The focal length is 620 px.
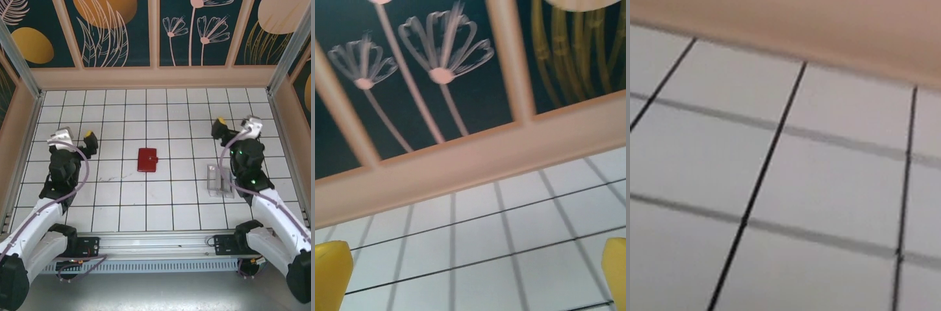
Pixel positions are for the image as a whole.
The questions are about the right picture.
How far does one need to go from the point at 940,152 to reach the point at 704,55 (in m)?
0.22

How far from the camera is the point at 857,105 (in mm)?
505

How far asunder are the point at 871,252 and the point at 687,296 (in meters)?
0.11

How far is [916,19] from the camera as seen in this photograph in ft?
1.74

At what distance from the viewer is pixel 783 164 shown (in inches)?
17.40

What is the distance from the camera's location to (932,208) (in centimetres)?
42.3

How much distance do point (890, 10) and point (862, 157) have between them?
0.498 ft

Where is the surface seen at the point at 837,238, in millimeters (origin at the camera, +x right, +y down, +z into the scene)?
(34, 52, 394)

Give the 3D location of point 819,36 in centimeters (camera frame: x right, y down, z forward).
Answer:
(3.2, -10.9, 56.1)

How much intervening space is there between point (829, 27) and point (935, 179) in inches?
7.28

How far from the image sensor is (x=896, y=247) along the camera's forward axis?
392 mm

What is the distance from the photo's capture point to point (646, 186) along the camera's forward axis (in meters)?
0.41

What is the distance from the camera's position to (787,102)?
499 mm

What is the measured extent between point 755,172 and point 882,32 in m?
0.20

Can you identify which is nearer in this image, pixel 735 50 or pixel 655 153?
pixel 655 153

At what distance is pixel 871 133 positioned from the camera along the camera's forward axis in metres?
0.48

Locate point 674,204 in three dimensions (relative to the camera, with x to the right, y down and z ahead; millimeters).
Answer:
(-68, 30, 404)

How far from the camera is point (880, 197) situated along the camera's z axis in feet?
1.40

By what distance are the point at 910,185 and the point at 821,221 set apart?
7.7 cm
